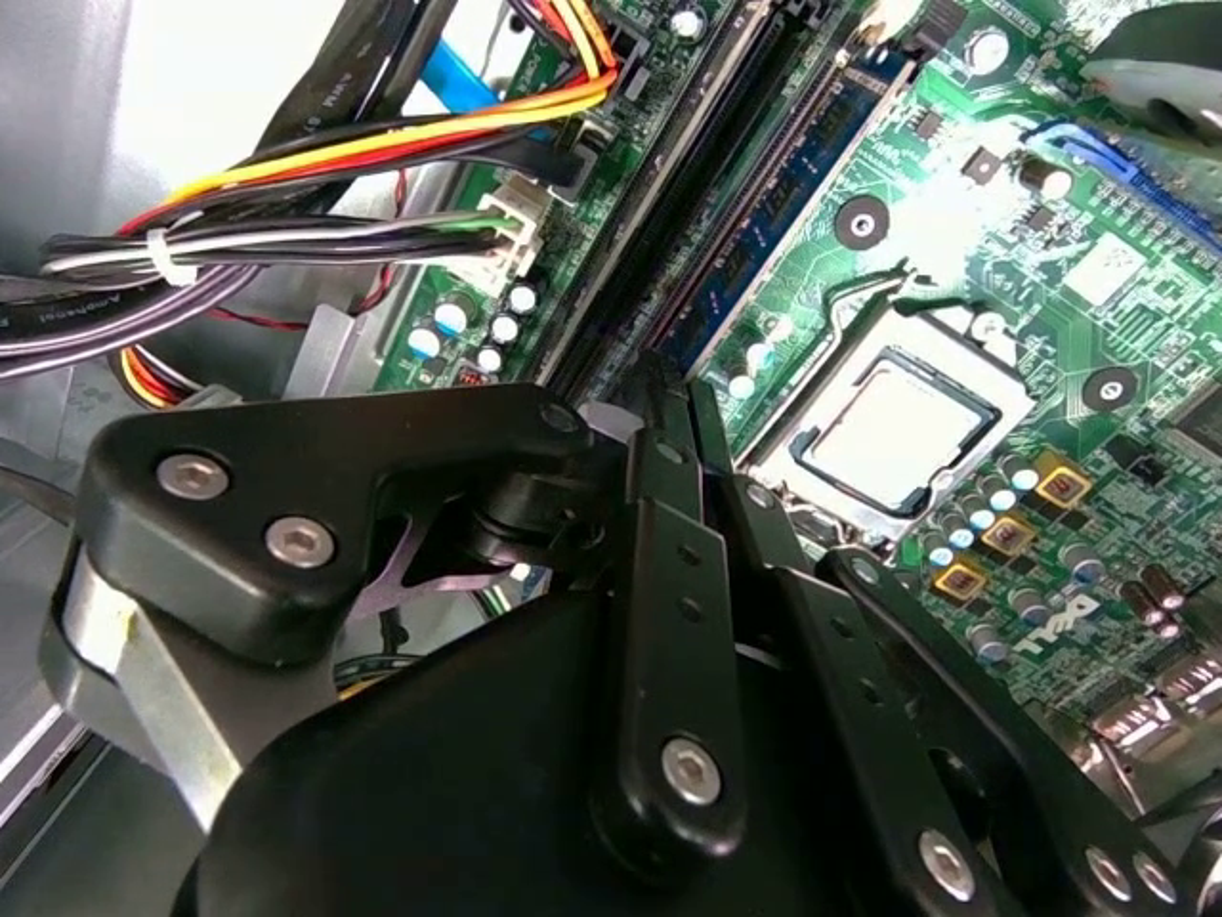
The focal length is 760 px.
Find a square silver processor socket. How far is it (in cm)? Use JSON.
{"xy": [909, 402], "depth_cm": 18.2}
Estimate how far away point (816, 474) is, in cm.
19.5
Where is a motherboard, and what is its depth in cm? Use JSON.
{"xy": [940, 276], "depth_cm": 17.1}
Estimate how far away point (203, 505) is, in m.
0.07
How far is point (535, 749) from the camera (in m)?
0.07
